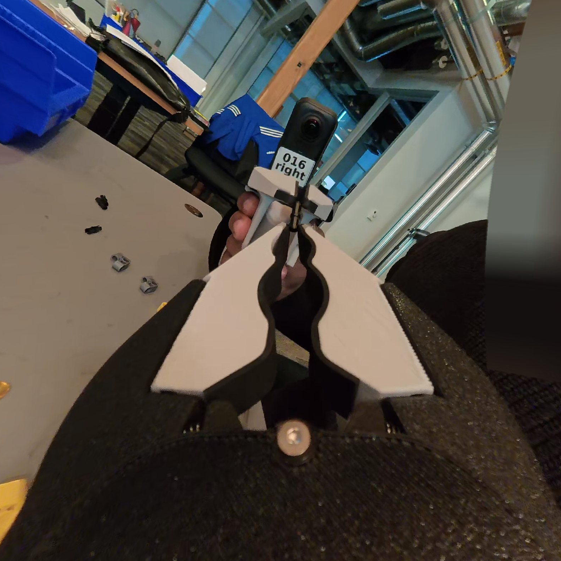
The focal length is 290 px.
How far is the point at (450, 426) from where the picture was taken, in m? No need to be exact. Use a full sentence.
The distance between the lens and the point at (450, 426) is 0.06 metres.

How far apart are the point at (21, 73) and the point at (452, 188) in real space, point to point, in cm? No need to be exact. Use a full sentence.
distance from the point at (21, 73) to the point at (452, 188) is roughly 321 centimetres

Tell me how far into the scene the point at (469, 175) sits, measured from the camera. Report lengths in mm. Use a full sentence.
The depth of the point at (469, 175) is 2547 millimetres.

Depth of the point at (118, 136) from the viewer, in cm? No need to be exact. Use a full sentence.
Along the camera's viewing axis, the point at (118, 136) is 228 centimetres out.

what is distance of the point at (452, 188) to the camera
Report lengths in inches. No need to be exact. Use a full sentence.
The point at (452, 188) sits 106 inches from the camera.

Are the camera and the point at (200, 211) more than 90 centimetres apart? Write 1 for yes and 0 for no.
0

